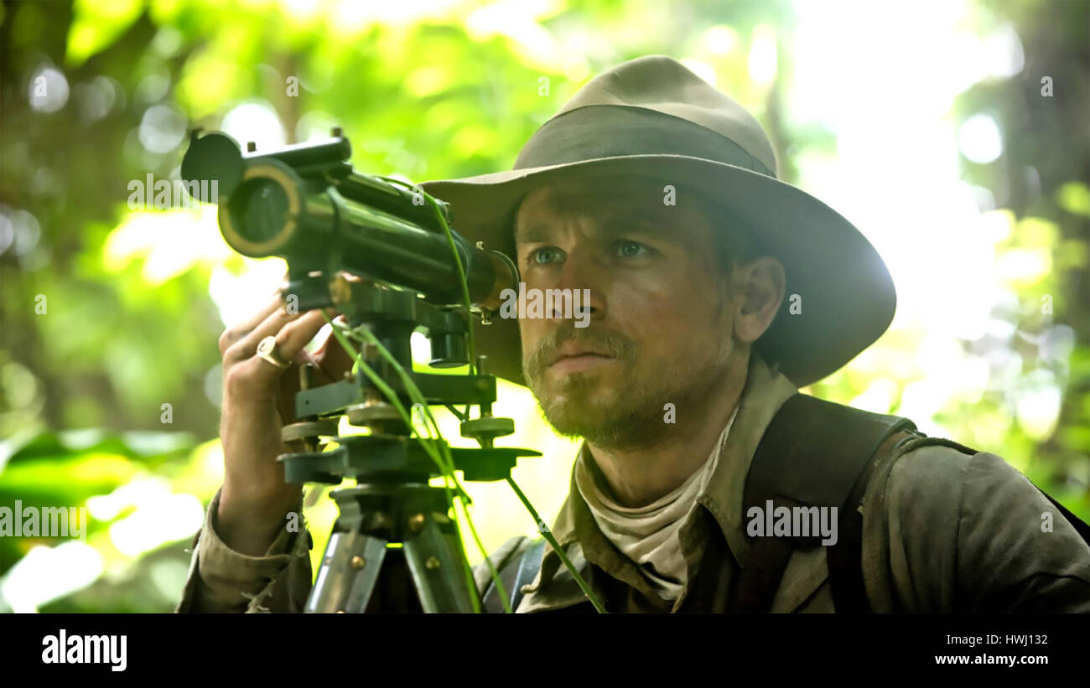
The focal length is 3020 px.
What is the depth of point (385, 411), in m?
1.732
